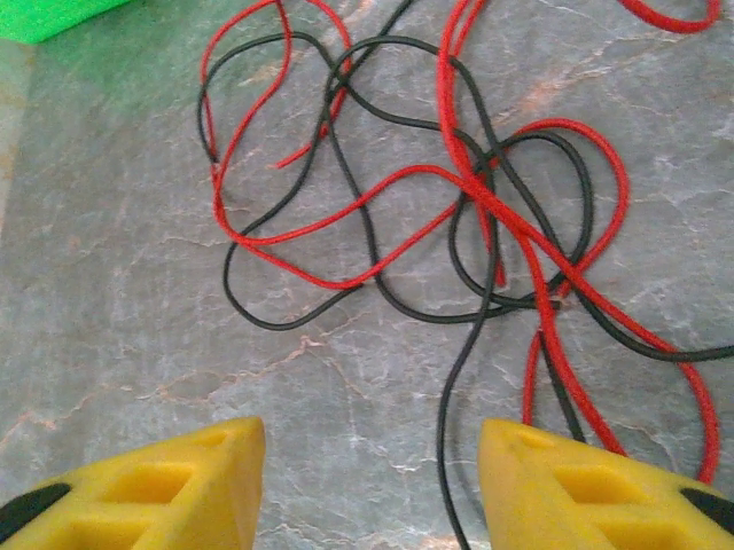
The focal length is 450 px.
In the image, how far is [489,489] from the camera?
0.283ft

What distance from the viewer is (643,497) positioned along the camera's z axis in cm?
6.2

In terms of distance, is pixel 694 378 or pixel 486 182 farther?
pixel 486 182

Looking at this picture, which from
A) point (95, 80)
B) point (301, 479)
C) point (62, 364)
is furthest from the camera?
point (95, 80)

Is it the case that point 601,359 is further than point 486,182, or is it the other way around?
point 486,182

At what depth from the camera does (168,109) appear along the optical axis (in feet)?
1.050

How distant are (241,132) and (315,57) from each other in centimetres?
6.4

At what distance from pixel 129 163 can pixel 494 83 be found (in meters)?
0.284

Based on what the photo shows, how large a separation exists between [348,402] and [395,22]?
184 mm

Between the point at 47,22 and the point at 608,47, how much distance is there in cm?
47.1

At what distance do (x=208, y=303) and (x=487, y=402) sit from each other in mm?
176

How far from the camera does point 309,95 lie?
0.799ft

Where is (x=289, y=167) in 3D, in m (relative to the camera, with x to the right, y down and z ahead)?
(-0.045, -0.057, 0.246)

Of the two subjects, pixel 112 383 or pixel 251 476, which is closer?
pixel 251 476

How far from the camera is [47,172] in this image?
423mm

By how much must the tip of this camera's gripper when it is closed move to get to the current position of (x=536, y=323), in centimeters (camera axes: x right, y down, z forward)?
(6.0, -1.6, 7.2)

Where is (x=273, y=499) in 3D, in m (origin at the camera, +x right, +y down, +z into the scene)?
(-0.049, 0.114, 0.223)

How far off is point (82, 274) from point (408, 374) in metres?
0.306

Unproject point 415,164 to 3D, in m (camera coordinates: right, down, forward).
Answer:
(0.020, -0.048, 0.202)

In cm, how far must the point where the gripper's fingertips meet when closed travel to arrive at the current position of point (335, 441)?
12.4

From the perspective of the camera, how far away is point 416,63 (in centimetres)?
20.8

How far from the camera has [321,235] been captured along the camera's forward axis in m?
0.227

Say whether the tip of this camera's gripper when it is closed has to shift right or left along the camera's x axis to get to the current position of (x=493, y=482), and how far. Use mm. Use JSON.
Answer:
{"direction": "right", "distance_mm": 23}

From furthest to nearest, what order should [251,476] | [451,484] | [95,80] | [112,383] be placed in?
[95,80]
[112,383]
[451,484]
[251,476]

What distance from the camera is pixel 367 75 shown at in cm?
22.3

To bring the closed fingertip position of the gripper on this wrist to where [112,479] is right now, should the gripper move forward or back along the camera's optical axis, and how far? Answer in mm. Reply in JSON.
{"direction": "back", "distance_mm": 27}

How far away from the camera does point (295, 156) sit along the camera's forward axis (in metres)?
0.235
